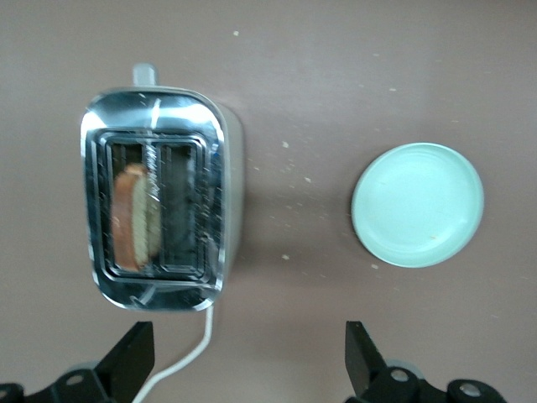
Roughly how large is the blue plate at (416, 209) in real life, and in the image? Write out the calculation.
Physical size ≈ 20.3 cm
Edge pixels: (351, 205), (482, 205)
Size in pixels = 482 − 351 = 131 px
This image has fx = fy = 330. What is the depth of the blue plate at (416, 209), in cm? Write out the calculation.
Distance = focal length × physical size / size in pixels = 330 × 20.3 / 131 = 51.1 cm
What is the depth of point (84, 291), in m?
0.567
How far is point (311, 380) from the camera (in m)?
0.599
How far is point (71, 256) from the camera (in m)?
0.553
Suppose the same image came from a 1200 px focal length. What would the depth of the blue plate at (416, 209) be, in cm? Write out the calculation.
Distance = focal length × physical size / size in pixels = 1200 × 20.3 / 131 = 186.0 cm
